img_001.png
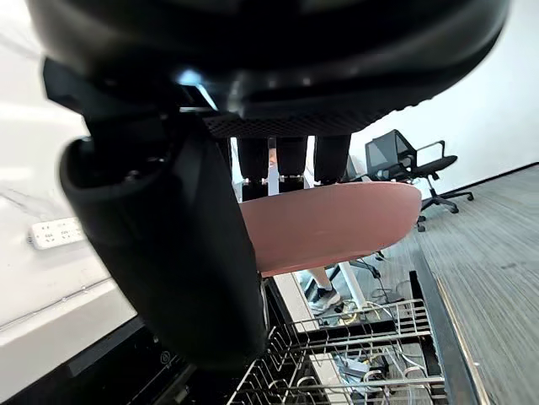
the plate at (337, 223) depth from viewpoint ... 96mm
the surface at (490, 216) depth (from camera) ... 1909mm
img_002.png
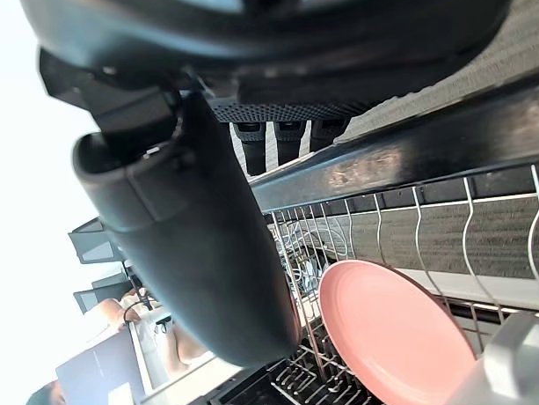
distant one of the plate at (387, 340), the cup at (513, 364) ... The plate
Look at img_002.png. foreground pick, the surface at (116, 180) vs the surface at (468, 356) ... The surface at (116, 180)
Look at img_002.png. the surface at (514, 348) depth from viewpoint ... 163mm
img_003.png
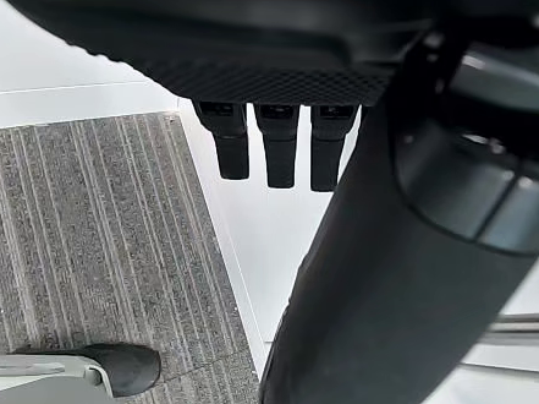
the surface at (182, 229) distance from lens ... 637mm
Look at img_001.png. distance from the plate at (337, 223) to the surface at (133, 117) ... 74mm
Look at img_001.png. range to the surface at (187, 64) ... 45mm
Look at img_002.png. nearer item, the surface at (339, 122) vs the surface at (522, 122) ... The surface at (522, 122)
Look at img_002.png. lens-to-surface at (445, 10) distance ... 41mm
